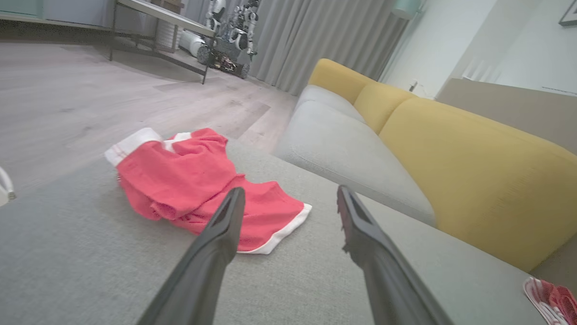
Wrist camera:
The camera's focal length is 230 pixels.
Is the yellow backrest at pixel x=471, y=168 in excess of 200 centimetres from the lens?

No

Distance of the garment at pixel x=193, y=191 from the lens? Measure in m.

0.256 metres, roughly.

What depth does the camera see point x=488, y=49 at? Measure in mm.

The camera is 1629 millimetres from point x=488, y=49.

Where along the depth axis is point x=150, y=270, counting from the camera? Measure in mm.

The camera is 210 millimetres from point x=150, y=270.

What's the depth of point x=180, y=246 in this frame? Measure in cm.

It's about 24.0 centimetres away.

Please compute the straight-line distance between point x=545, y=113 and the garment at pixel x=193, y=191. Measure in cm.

About 135.9 centimetres, straight-line.

